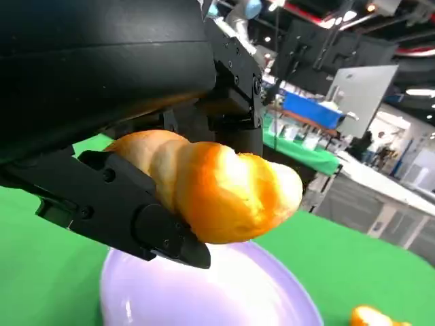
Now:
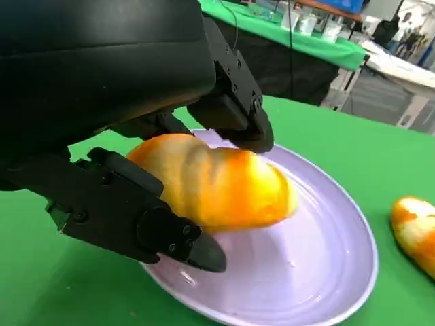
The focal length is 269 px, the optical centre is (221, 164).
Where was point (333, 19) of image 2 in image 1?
[313, 131]
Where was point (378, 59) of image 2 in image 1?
[351, 168]
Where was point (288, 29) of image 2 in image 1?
[274, 134]
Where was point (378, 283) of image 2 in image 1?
out of view
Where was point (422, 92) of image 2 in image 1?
[390, 202]
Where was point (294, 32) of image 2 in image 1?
[279, 137]
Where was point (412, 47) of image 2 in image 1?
[384, 159]
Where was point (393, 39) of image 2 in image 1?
[369, 149]
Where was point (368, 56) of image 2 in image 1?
[341, 165]
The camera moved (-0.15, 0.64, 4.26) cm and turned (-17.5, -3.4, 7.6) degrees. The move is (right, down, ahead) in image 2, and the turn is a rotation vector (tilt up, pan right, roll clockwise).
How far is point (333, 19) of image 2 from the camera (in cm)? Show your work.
Same point in image 1: (313, 131)
Lens distortion: small
With the camera's turn undone = (313, 131) rotated by (17.5, 3.4, -7.6) degrees = (330, 25)
Parallax in y = 25 - 19 = 6 px, too small to triangulate
Depth by eye ~ 93.3 cm
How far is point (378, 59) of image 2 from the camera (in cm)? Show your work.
Same point in image 1: (351, 168)
Lens distortion: small
With the camera's turn undone = (351, 168) rotated by (17.5, 3.4, -7.6) degrees = (373, 62)
Parallax in x = 373 - 378 = -5 px, too small to triangulate
Depth by eye ~ 109.1 cm
